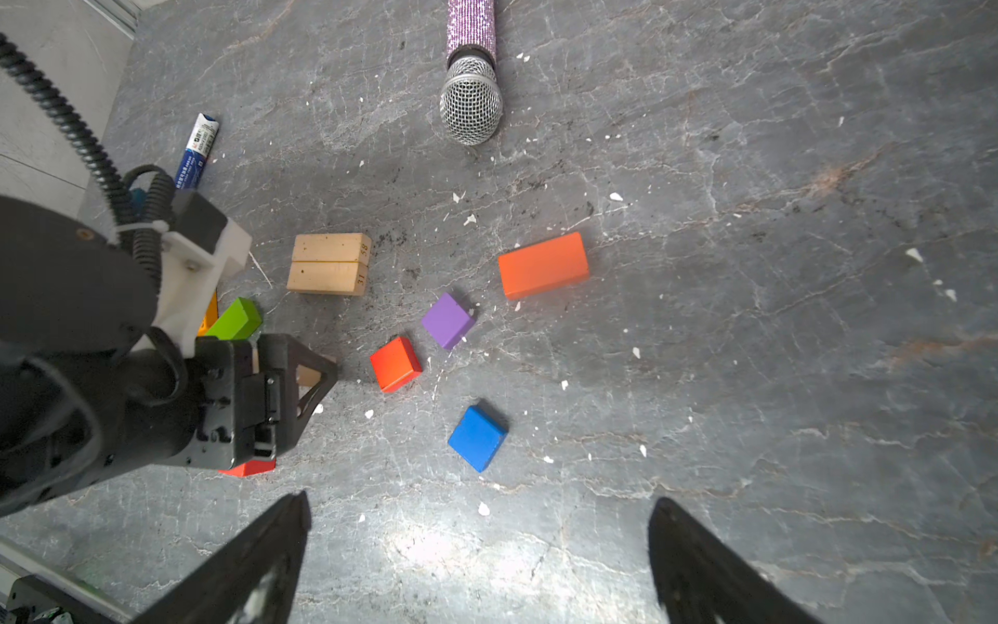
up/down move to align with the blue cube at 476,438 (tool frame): 3.5 inches down
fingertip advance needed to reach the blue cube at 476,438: 4.4 inches
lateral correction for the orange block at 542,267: 1.9 inches right
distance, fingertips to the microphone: 10.1 inches
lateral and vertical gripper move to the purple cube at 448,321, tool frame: 0.8 inches left; 1.4 inches down
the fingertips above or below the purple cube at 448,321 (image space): below
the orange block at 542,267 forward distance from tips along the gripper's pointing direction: 6.7 inches
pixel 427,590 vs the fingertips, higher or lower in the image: lower
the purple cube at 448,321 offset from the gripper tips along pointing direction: 6.6 inches
